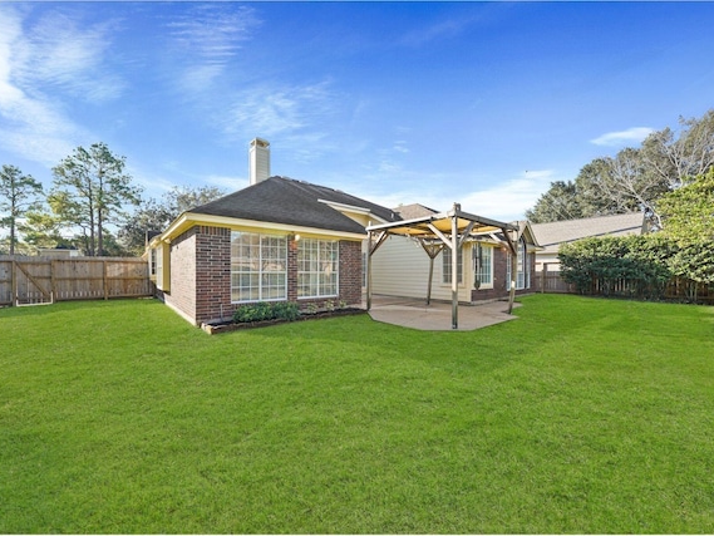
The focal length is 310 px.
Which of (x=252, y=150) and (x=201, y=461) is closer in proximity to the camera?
(x=201, y=461)

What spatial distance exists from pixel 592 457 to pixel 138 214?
38391 mm

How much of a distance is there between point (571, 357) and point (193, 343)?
7176mm

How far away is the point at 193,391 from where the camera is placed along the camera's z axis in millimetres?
4247

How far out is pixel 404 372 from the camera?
4853mm

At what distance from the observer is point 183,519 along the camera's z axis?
222 cm

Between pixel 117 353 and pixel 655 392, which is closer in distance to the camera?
pixel 655 392

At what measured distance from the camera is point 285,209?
9294 millimetres

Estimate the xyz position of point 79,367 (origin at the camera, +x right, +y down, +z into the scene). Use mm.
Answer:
(-4398, 1575, 5005)

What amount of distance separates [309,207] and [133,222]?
29.4m

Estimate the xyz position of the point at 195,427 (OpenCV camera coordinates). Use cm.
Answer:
(-174, 172, 338)

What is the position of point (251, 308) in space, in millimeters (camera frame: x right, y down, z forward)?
(-2675, 1024, 7945)

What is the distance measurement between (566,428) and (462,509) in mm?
1806

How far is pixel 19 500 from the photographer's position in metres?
2.40

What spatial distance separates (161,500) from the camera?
238 centimetres

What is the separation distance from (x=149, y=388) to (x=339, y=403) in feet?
8.74

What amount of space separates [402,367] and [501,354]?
203 centimetres

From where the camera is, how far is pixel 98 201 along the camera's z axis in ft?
87.2

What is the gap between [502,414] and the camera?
11.8 ft

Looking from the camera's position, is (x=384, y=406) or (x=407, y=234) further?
(x=407, y=234)

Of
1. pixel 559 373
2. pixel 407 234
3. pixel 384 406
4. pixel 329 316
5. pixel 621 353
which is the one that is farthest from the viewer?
pixel 407 234

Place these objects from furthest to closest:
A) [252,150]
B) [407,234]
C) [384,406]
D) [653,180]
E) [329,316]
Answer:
[653,180] > [252,150] > [407,234] > [329,316] > [384,406]

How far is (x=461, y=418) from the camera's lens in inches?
138
